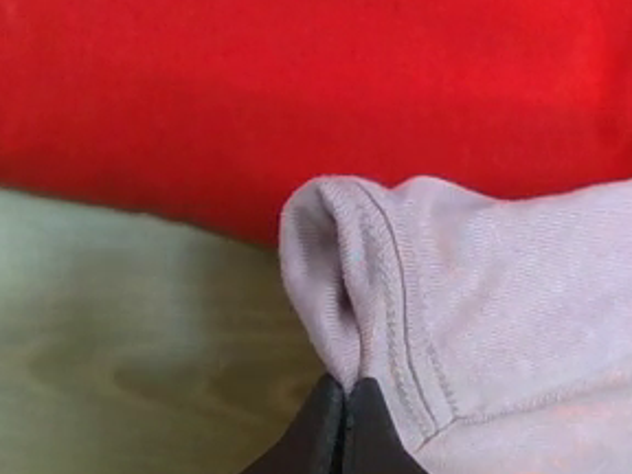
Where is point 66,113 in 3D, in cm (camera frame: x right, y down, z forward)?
(-5.7, -2.8, 20.5)

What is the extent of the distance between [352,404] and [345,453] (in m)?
0.02

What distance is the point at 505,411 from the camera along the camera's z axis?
0.670 feet

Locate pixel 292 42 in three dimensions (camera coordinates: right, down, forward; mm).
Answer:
(-5, -49, 223)

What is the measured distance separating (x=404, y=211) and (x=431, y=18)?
0.247ft

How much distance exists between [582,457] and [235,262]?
0.354 ft

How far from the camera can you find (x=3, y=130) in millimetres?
204

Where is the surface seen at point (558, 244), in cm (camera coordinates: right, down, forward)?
(5.9, 0.2, 20.4)

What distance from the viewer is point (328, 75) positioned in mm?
224

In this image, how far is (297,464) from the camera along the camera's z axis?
0.10m

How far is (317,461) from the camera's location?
0.10 metres

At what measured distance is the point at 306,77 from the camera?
0.729 ft

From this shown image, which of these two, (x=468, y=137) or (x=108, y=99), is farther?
(x=468, y=137)

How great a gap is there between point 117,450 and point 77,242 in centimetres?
5.6

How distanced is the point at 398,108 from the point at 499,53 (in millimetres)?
37

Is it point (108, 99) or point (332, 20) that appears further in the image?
point (332, 20)

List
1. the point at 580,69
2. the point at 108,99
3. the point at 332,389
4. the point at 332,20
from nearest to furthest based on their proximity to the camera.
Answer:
1. the point at 332,389
2. the point at 108,99
3. the point at 332,20
4. the point at 580,69

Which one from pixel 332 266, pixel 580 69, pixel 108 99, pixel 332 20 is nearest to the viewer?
pixel 332 266

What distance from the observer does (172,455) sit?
0.23 m

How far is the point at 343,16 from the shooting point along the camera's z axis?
0.23 m

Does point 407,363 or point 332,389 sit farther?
point 407,363

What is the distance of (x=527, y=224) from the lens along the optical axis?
203mm

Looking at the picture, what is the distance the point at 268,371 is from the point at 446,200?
7.8 cm
